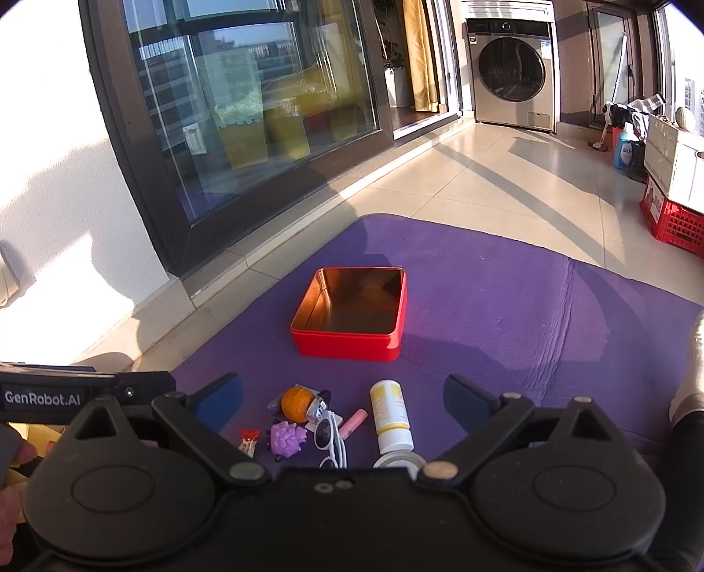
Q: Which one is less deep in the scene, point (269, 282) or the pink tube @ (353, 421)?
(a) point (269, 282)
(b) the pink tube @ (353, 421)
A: b
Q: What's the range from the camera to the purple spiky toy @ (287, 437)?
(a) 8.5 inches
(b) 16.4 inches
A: b
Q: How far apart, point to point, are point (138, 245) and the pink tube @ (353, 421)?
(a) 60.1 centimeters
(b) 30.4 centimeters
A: a
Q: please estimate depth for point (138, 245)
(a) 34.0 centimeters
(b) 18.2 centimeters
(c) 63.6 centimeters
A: c
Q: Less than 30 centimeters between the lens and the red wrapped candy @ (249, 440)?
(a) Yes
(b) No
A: b
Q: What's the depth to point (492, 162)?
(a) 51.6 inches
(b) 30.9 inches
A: a
